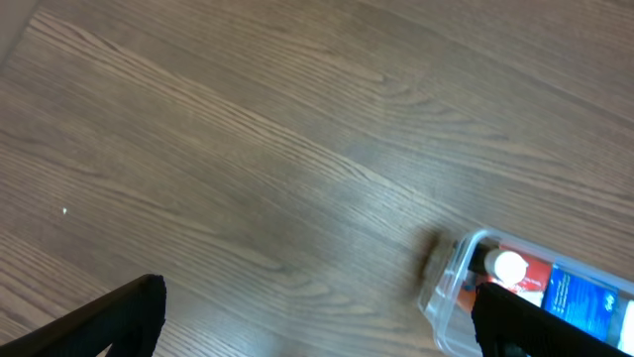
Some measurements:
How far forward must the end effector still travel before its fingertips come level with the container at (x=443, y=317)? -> Approx. 15.7 centimeters.
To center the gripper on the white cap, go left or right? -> Pretty sure it's right.
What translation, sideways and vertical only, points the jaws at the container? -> Jog 12.6 centimeters to the right and 19.4 centimeters down.
